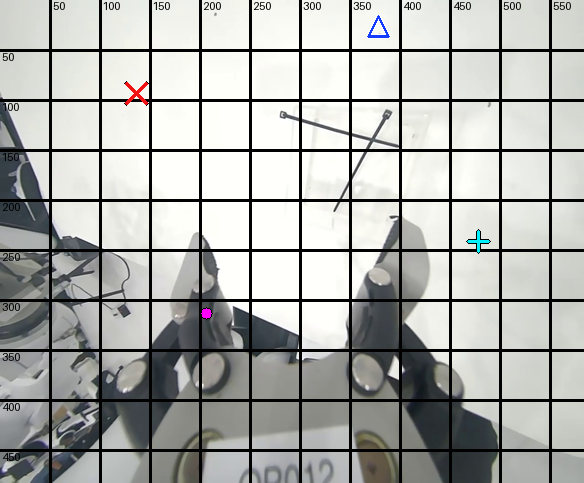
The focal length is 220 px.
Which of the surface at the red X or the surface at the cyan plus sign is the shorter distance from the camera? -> The surface at the cyan plus sign
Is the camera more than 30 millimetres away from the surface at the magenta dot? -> Yes
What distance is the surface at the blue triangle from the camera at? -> 149 millimetres
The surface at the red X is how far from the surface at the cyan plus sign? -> 413 millimetres
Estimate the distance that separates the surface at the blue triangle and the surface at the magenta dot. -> 215 millimetres
